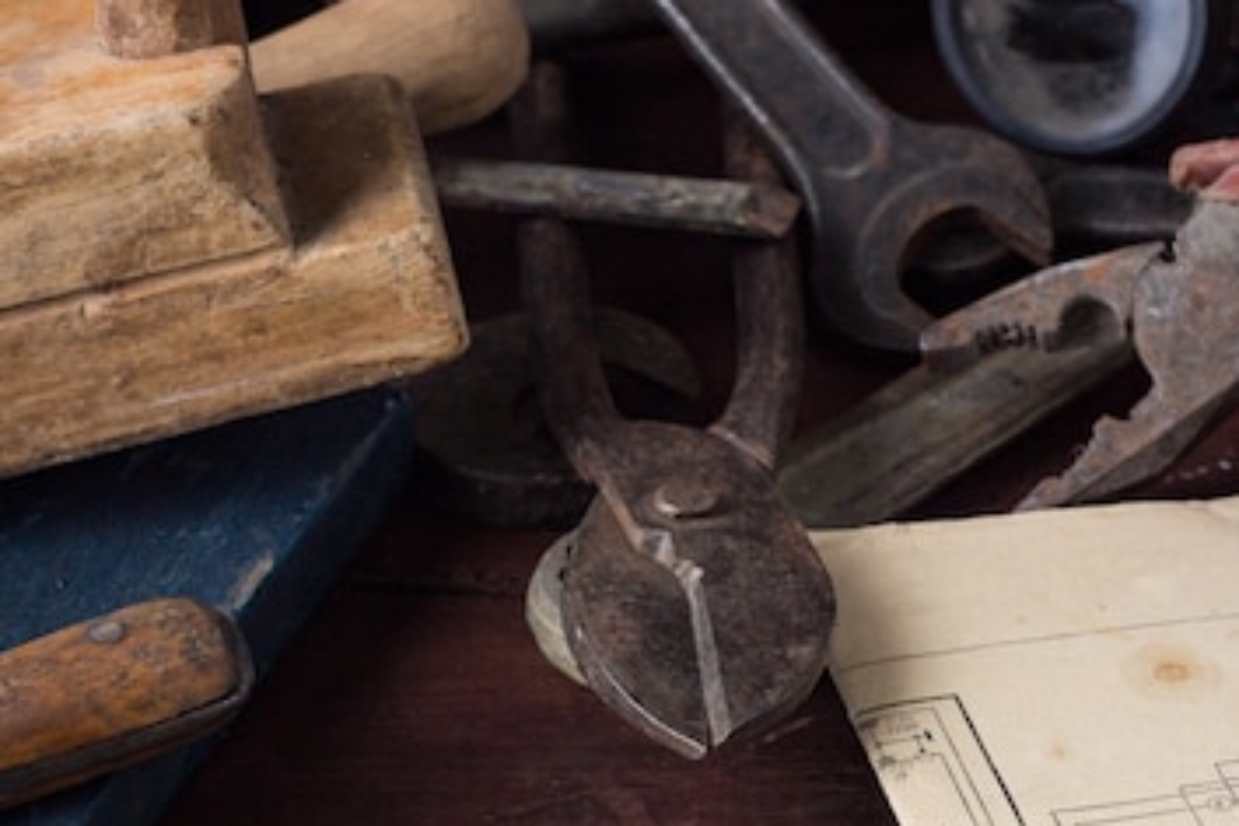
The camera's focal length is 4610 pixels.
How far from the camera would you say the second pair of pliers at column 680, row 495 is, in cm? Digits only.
88
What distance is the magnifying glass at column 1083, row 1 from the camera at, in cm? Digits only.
102
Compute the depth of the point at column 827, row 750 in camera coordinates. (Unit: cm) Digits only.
90
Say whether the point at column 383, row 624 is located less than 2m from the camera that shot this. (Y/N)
Y
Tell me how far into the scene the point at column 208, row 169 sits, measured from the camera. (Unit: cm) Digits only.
88
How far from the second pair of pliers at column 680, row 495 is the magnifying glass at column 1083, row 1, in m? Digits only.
0.20
